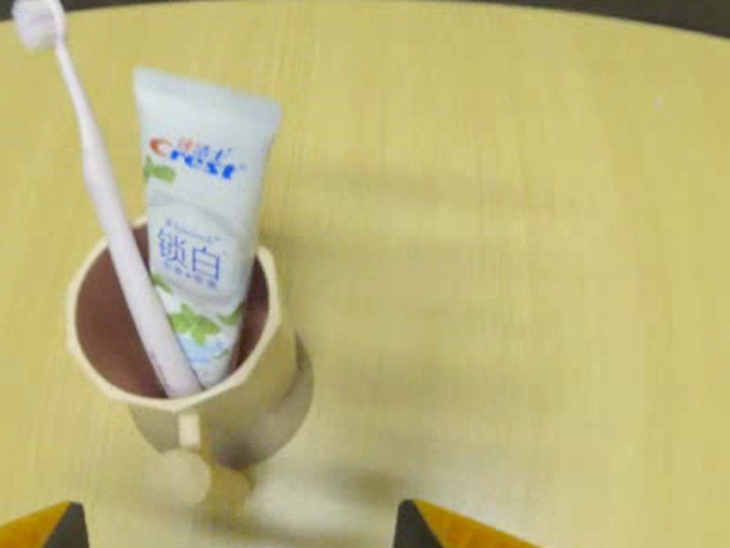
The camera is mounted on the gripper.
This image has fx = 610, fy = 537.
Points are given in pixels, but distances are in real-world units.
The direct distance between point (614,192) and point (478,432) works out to 187 millimeters.
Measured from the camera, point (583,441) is 286 millimeters away.
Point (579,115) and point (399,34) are 141 millimeters apart.
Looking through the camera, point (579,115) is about 381 millimeters away.
